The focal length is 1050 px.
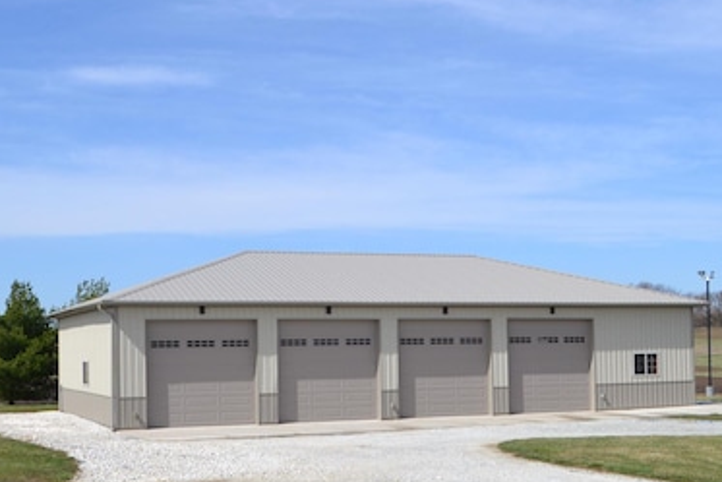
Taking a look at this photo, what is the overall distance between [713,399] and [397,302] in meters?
13.8

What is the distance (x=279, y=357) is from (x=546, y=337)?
813 cm

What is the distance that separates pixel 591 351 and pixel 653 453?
12.1 m

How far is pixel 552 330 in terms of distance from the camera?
30.1 m

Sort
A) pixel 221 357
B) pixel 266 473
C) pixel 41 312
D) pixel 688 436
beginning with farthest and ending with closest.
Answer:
1. pixel 41 312
2. pixel 221 357
3. pixel 688 436
4. pixel 266 473

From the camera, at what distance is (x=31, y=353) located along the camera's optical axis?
3786 centimetres

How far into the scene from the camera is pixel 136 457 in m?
18.8

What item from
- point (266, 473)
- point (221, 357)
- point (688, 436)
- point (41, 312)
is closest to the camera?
point (266, 473)

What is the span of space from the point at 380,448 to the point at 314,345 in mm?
7015

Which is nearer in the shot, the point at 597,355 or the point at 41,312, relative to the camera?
the point at 597,355

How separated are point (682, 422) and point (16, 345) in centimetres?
2393

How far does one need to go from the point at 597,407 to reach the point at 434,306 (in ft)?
19.7

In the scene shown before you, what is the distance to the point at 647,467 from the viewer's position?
16.8 meters

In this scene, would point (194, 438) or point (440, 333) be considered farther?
point (440, 333)

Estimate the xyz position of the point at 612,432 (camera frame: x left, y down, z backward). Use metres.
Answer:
(-5.62, 4.29, -23.62)

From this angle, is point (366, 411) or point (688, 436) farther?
point (366, 411)

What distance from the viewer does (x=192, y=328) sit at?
1011 inches

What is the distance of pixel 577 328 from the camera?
30.5m

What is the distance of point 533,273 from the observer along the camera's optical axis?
34.0 metres

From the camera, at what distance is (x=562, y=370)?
30.2m

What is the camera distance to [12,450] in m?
19.0

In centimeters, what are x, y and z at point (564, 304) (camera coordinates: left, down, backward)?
(-573, 182, -2989)

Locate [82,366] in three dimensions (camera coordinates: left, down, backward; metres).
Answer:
(7.93, 3.59, -29.39)
